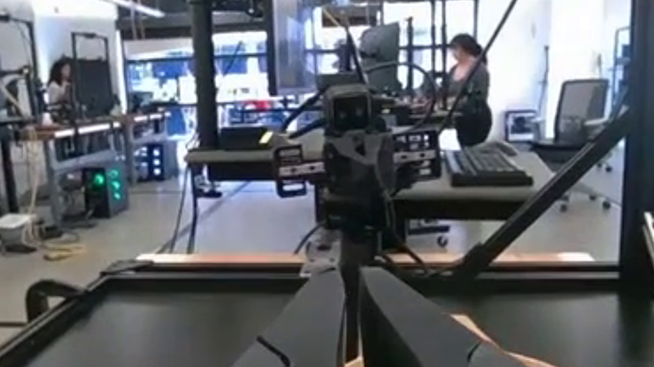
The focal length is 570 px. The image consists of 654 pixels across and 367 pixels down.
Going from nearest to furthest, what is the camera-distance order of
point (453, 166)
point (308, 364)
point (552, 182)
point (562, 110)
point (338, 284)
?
point (308, 364)
point (338, 284)
point (552, 182)
point (453, 166)
point (562, 110)

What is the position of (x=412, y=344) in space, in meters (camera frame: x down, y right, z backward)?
(0.021, 0.011, -0.074)

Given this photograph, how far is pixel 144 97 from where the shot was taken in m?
5.259

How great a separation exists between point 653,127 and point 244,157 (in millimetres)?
756

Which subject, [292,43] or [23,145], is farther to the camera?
[23,145]

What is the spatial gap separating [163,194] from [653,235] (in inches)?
202.40

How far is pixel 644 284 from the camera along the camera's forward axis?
726 mm

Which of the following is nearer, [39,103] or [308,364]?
[308,364]

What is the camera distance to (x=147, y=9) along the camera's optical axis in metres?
5.195

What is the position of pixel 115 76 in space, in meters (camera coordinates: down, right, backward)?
(-0.958, -1.898, -5.060)

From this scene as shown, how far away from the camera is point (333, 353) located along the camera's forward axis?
0.233ft

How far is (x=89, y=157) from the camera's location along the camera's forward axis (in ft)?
15.747

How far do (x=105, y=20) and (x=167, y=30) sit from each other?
0.600 meters

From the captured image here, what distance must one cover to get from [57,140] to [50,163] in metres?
0.234

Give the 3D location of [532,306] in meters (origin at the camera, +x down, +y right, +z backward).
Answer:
(0.148, 0.247, -0.695)

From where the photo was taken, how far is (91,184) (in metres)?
4.848

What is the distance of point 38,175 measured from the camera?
181.97 inches

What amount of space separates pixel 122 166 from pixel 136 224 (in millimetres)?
817

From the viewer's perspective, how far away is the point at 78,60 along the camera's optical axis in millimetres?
4609

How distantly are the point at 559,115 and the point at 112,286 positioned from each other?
3856 millimetres

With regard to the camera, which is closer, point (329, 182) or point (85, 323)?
point (329, 182)

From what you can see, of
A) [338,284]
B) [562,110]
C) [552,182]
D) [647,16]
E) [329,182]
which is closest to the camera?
[338,284]

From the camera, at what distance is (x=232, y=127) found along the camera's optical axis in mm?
1257
